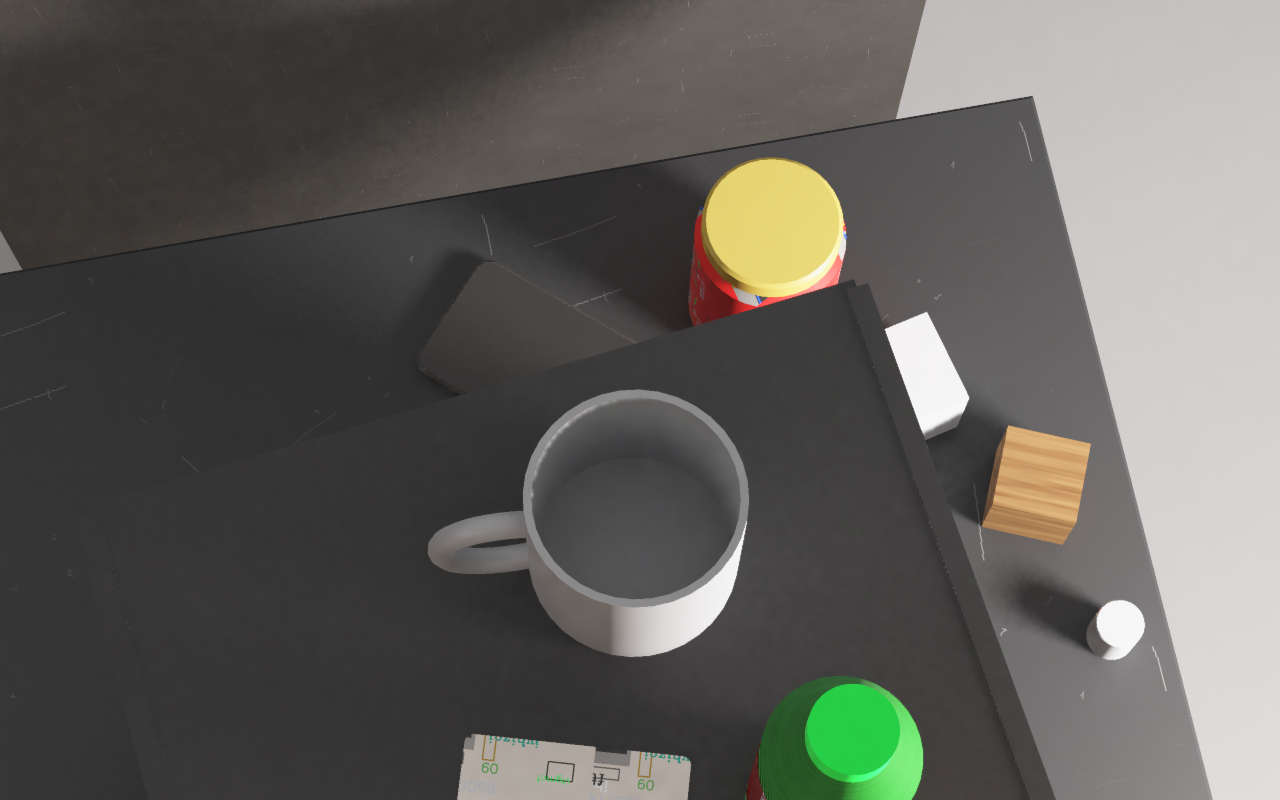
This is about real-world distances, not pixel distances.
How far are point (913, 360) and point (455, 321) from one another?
238 mm

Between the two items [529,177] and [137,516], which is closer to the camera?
[137,516]

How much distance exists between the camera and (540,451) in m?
1.001

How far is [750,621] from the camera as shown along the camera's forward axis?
106.5cm

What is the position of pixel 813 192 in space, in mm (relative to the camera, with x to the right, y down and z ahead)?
(84, -101, 1344)

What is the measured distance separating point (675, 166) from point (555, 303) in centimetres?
10.3

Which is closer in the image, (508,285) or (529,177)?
(508,285)

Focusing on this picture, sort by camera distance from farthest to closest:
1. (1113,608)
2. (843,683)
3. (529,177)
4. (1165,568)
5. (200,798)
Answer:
(1165,568) > (529,177) > (1113,608) > (200,798) > (843,683)

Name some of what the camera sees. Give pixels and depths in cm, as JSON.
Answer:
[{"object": "bottle", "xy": [838, 745], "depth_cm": 89.6}, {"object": "jar", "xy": [764, 238], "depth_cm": 133.6}]

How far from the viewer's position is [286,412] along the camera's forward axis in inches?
56.34

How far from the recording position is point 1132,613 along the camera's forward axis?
137.5 centimetres

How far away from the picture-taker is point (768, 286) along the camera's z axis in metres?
1.330

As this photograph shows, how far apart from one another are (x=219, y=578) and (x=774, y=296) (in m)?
0.374

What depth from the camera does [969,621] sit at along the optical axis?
106.6cm

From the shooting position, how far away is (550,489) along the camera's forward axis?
106.0cm

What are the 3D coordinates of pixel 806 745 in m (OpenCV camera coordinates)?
(0.054, 0.113, 0.907)

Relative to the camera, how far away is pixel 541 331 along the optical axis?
143.8 cm

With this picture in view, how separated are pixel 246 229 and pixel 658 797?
96.7 centimetres
